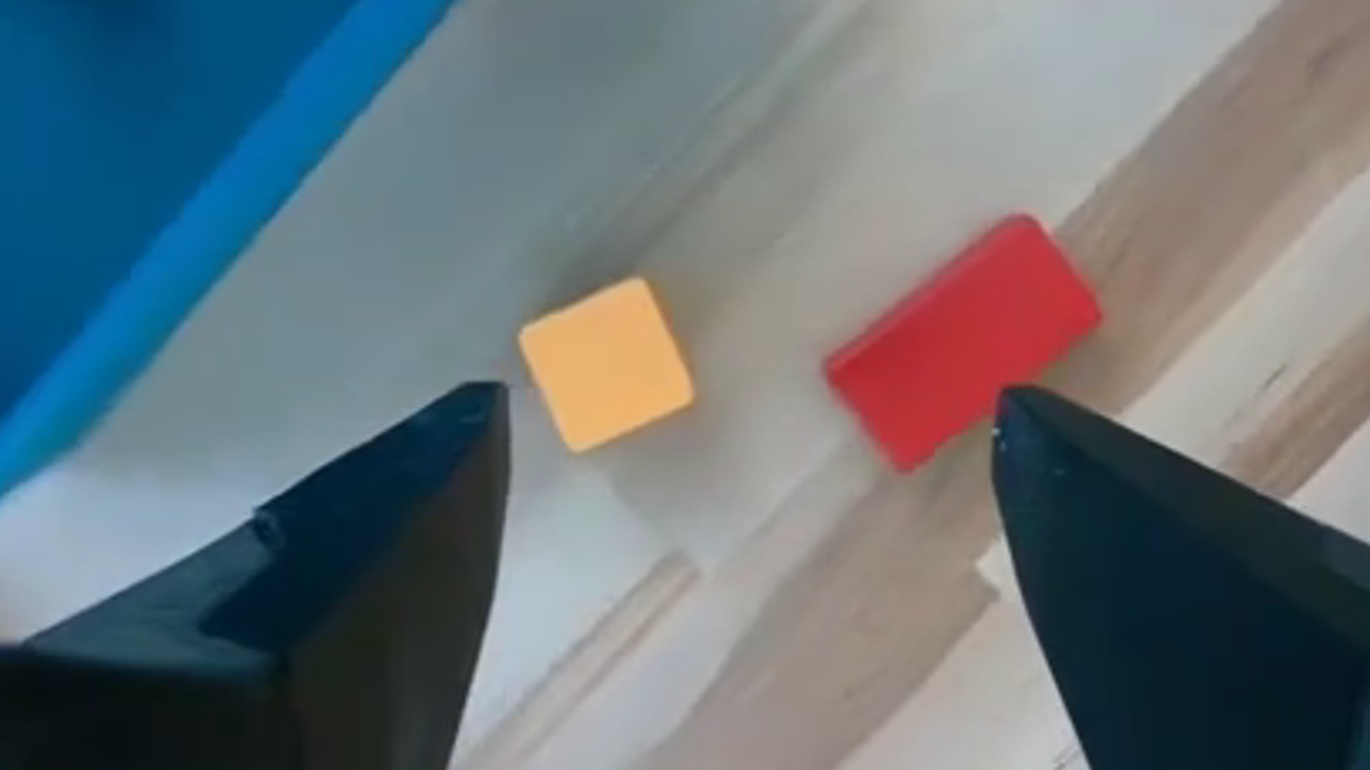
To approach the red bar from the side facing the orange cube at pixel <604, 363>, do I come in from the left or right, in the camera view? left
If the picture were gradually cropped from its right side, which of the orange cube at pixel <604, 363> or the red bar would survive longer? the orange cube
